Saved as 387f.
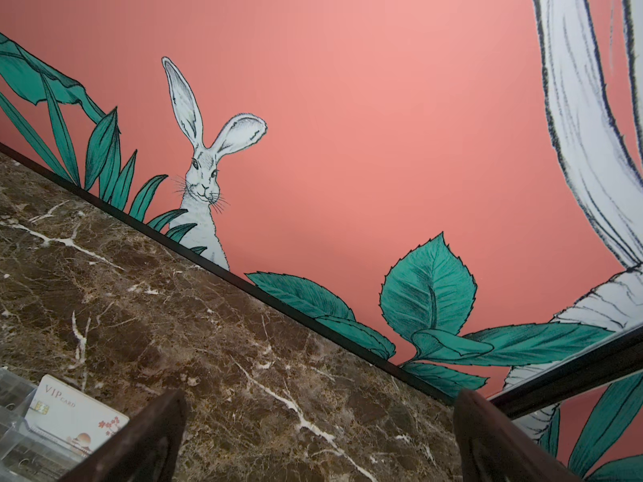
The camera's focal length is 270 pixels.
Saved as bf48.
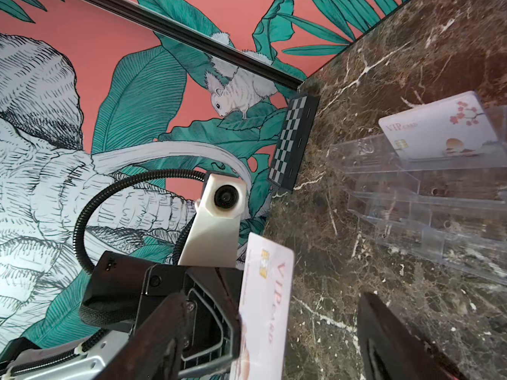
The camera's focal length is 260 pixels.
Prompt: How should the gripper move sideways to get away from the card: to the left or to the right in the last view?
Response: left

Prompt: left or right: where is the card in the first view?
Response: left

